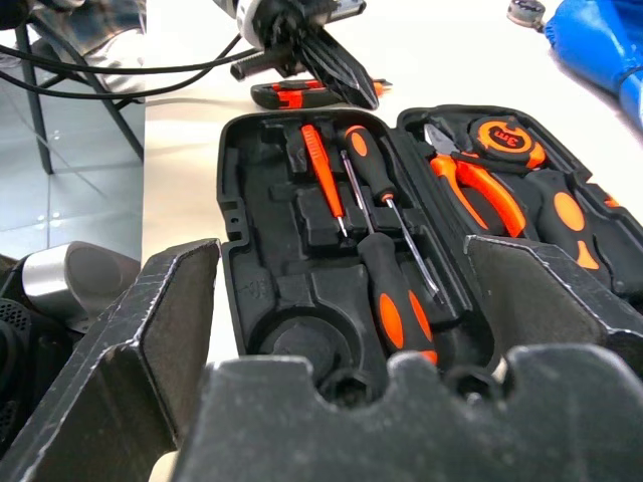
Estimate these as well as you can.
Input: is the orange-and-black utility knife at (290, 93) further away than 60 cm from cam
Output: no
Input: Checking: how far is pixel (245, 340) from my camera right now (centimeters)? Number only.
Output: 20.9
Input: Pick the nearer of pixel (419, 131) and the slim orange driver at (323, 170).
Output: slim orange driver at (323, 170)
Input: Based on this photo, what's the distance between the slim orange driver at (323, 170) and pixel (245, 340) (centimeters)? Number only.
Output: 14.4
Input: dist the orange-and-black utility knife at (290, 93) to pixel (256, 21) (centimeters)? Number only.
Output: 9.7
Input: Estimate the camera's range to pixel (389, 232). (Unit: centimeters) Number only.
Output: 27.3
